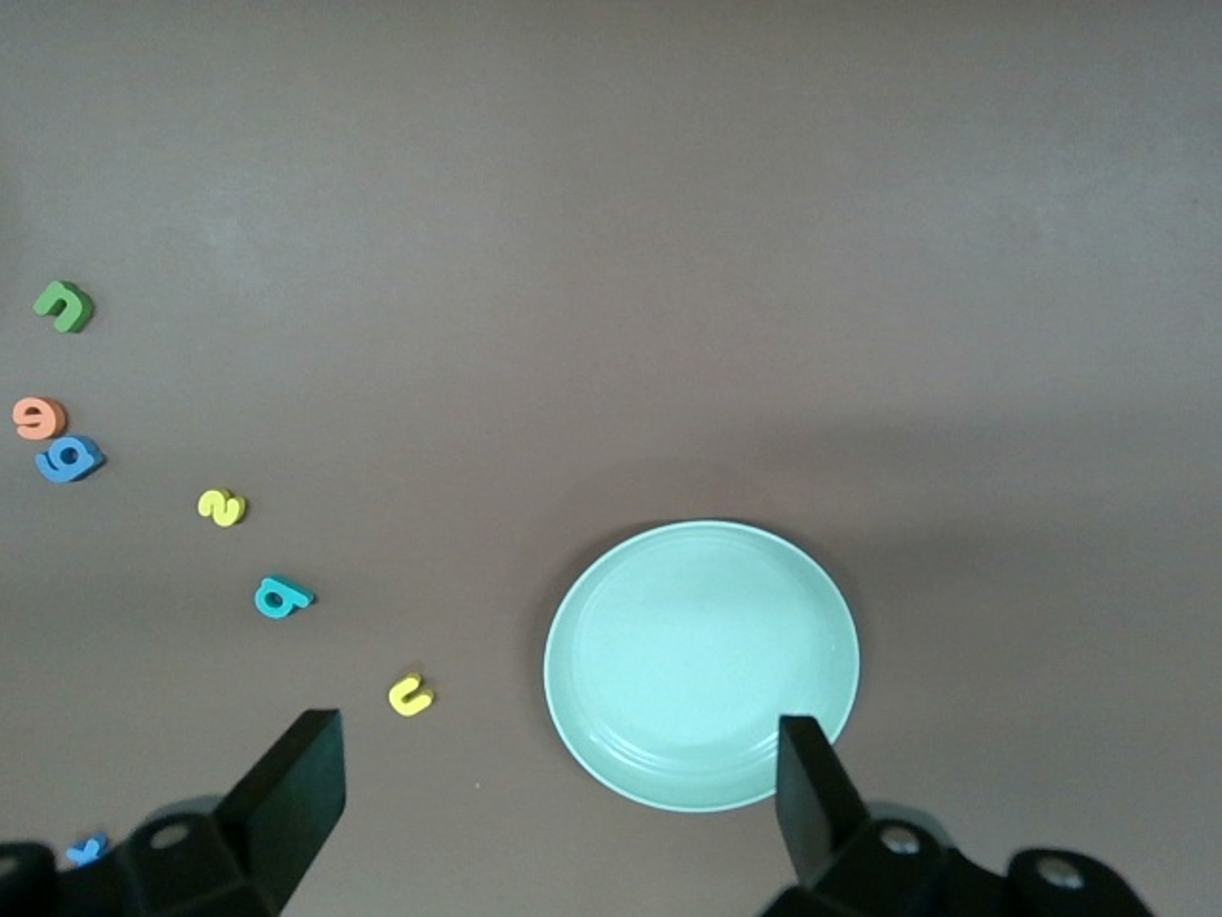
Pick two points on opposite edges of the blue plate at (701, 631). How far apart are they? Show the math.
Actual size ≈ 19.8 cm
Edge pixels: (585, 767), (812, 561)
Size in pixels = sqrt((812 - 585)^2 + (767 - 561)^2) = 307 px
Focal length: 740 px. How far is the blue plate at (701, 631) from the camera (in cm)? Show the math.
Depth = focal length * actual size / size in pixels = 740 * 19.8 / 307 = 47.7 cm
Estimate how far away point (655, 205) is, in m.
0.430
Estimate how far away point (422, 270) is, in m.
0.435
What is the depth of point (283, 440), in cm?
45.5
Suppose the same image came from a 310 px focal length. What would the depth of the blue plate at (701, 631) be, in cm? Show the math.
Depth = focal length * actual size / size in pixels = 310 * 19.8 / 307 = 20.0 cm
